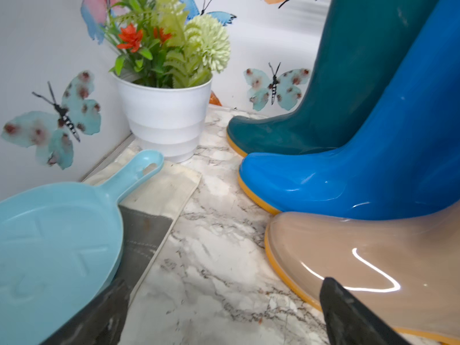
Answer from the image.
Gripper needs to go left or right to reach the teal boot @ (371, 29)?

right

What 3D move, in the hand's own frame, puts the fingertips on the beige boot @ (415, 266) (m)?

right by 0.153 m, down by 0.040 m, forward by 0.043 m

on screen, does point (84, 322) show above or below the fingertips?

below

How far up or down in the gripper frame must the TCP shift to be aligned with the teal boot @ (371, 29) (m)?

up by 0.123 m

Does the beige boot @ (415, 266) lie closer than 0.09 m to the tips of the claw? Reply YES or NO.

NO

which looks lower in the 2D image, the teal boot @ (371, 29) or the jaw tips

the jaw tips

